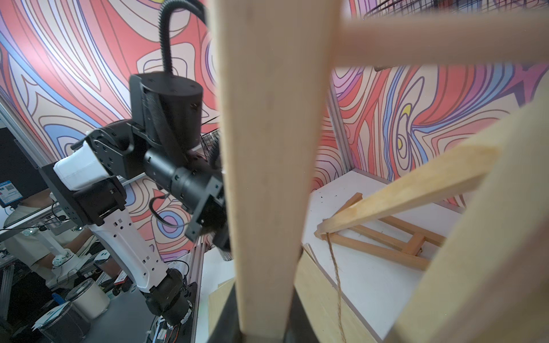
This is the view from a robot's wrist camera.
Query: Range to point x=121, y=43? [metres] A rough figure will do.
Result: 0.60 m.
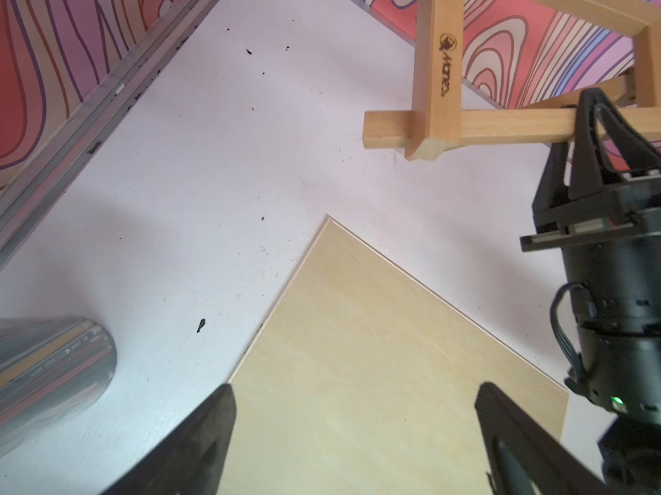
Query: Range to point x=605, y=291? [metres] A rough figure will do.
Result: 0.16 m.
